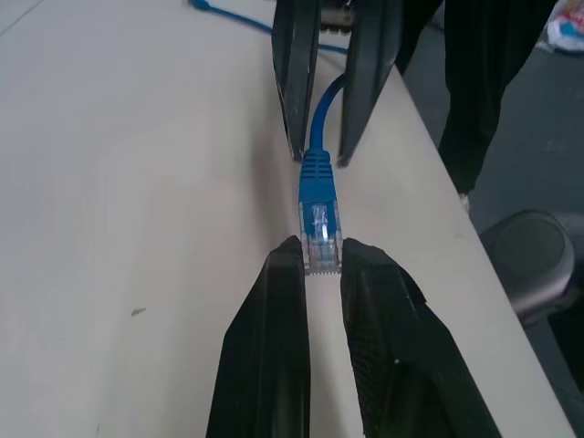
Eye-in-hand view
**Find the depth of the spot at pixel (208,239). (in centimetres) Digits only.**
18

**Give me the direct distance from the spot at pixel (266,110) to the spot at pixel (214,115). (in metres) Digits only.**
0.04

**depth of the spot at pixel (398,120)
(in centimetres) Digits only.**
25

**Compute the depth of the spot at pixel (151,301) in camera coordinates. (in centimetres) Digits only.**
16

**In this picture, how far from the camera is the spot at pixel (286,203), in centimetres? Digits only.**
20

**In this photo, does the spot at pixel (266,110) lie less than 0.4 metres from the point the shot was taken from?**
Yes

